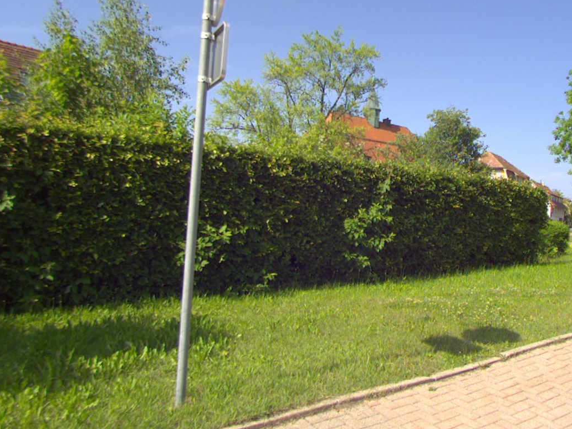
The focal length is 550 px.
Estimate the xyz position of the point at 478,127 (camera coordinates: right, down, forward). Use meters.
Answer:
(9.96, -4.33, 27.58)

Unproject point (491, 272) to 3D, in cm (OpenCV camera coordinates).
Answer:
(411, 113, 1062)

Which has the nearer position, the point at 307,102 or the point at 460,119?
the point at 460,119

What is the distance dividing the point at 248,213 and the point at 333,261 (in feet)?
6.53

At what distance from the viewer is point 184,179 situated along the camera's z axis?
7586 millimetres

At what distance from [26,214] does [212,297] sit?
2397 millimetres

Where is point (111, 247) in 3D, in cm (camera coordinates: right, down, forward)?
(-214, 39, 713)

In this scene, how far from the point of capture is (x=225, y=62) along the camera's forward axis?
3.40 metres

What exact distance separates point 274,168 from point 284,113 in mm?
35266

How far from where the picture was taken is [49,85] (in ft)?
31.6

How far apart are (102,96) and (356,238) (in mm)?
5413

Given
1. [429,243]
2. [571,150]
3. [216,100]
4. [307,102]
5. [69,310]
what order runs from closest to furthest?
[69,310], [429,243], [571,150], [216,100], [307,102]

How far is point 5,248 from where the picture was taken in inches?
262

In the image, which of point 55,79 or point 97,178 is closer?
point 97,178

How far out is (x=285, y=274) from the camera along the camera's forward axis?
898 cm

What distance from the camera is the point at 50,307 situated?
6781 mm

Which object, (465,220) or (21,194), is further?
(465,220)

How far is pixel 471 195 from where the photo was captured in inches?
471

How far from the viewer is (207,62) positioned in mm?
3543

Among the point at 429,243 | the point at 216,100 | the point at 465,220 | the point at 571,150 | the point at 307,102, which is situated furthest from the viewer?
the point at 307,102

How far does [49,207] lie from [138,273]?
1351mm

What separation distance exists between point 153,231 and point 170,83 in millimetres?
3754

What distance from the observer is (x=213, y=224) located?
7890 millimetres
